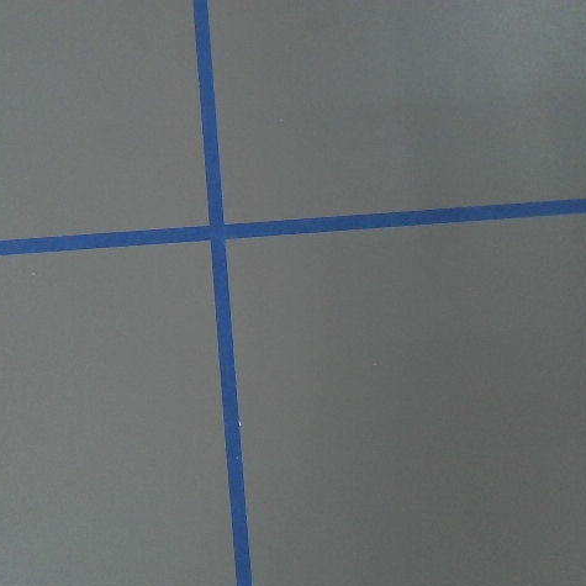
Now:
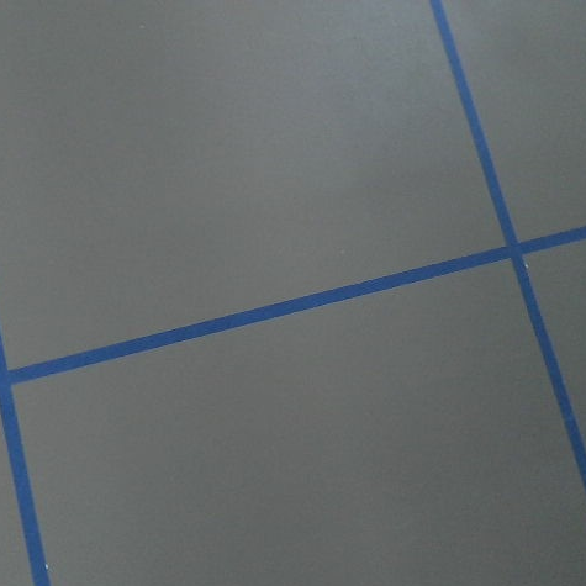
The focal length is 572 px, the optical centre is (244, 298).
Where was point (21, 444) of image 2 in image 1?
[228, 299]
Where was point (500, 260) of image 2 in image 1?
out of view
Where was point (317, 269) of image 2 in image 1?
[559, 175]
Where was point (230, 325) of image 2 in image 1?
[455, 217]
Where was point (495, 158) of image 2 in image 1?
out of view
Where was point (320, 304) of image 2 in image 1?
[555, 212]
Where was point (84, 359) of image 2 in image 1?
[301, 226]
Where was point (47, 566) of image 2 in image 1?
[236, 422]
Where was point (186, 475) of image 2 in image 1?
[386, 362]
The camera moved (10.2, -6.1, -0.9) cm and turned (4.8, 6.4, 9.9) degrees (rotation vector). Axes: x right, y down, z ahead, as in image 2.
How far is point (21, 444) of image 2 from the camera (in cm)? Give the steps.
Match in image 1: (228, 299)
Lens distortion: small
With the camera's turn undone = (228, 299) rotated by (-4.8, -6.4, -9.9) degrees = (168, 355)
Disparity in x = 168 - 21 = 147 px
Pixels from centre = 168 - 244 = -76 px
Depth = (focal length * move right - pixels from centre * move ahead) / disparity = (572 * 10.2 - (-76) * (-0.9)) / 147 = (5834.4 - 68.4) / 147 = 5766 / 147 = 39.2 cm
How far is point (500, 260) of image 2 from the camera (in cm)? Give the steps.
Match in image 1: out of view, so can't triangulate
Depth by eye: about 45.0 cm
